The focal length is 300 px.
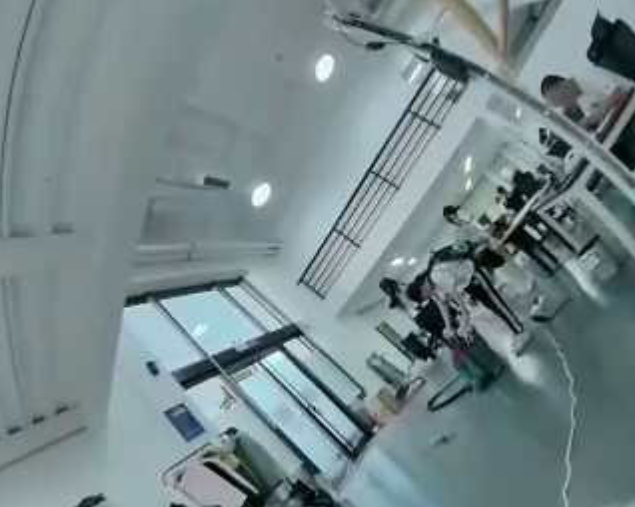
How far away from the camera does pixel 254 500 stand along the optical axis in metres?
2.217

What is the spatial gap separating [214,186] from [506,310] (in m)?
4.124

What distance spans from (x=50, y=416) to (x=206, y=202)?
3696 millimetres

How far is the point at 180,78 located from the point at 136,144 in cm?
43.3

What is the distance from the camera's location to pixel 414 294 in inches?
112.80

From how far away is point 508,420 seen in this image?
190.4cm

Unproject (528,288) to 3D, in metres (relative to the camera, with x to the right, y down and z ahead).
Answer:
(2.605, 0.274, 3.549)

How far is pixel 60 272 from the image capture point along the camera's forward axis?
4.920 ft

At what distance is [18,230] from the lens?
1176 mm

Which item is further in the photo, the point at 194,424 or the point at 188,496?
the point at 194,424

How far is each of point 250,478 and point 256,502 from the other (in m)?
0.255

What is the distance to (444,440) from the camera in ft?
8.003

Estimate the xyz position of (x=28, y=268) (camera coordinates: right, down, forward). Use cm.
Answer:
(-153.0, -3.9, 122.5)

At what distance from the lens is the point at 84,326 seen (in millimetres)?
1770

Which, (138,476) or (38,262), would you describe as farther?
(138,476)

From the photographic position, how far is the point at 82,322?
174.9 cm

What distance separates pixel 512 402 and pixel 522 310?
4.516 ft

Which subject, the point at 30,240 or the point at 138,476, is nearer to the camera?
the point at 30,240

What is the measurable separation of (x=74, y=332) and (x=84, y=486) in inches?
62.19

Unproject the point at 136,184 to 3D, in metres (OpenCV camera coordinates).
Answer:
(-1.013, -0.457, 1.625)

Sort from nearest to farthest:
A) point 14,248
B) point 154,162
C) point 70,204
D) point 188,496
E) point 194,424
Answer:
point 14,248, point 70,204, point 154,162, point 188,496, point 194,424

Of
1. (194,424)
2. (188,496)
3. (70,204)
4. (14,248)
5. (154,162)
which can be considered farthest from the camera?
(194,424)

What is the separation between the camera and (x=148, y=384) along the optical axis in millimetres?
2880
